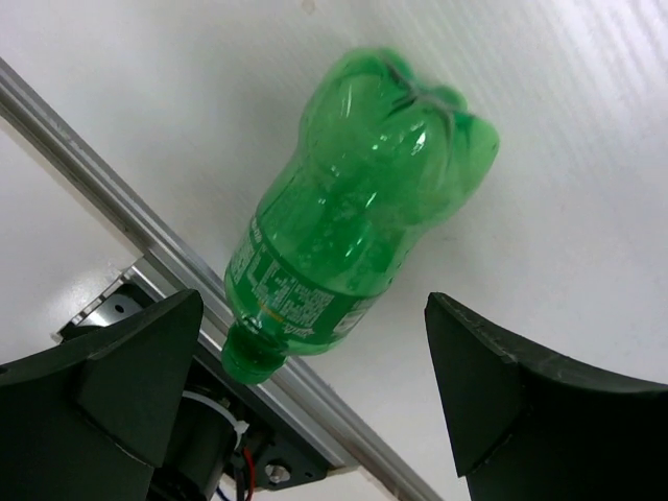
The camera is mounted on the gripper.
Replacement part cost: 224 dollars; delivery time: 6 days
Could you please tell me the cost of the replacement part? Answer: 224 dollars
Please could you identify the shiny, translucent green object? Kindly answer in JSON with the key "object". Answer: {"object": "plastic bottle"}
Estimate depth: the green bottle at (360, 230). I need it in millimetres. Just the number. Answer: 130
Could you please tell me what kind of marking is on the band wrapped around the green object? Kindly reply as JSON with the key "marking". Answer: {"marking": "small pale printed text"}
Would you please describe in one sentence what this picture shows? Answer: A green plastic bottle lies on a pale surface beside a metal rail, with two dark gripper fingers reaching in from the lower edge.
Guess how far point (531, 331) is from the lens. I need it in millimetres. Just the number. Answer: 197
